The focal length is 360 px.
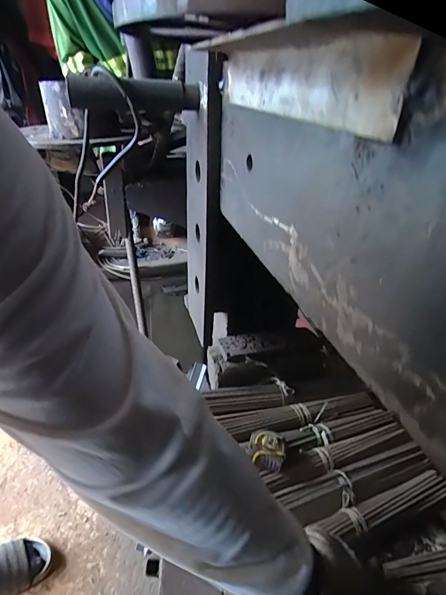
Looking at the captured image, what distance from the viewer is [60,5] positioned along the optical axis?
994 mm

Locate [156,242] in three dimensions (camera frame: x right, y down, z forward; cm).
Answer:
(-20.5, -17.0, 109.7)

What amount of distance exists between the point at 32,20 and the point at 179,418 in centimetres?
265.2

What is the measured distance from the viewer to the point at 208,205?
0.482 metres

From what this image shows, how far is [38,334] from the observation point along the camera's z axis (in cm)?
17.4

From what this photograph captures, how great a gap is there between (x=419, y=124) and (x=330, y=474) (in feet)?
1.732

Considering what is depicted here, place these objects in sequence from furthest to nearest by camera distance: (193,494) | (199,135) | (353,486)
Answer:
(353,486) > (199,135) > (193,494)

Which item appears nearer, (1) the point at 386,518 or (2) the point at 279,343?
(1) the point at 386,518

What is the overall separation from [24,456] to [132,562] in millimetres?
448

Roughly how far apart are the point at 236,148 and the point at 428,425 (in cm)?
32.8

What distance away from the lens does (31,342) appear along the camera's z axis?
174 mm

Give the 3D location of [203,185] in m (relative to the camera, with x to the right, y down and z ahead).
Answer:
(-0.026, -0.151, 0.480)

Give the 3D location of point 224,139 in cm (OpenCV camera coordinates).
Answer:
(0.2, -19.2, 43.2)

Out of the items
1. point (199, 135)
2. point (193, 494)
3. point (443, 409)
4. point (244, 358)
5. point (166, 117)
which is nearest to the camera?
point (443, 409)

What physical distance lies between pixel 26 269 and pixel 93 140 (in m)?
0.446

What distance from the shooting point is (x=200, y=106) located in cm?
44.8

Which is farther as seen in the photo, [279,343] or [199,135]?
[279,343]

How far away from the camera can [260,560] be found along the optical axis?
0.932 feet

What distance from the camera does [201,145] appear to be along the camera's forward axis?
467 mm

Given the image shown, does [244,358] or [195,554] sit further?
[244,358]

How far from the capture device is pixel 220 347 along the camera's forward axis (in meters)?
0.708

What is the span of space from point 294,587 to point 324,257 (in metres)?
0.269

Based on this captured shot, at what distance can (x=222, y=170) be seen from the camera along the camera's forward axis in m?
0.450
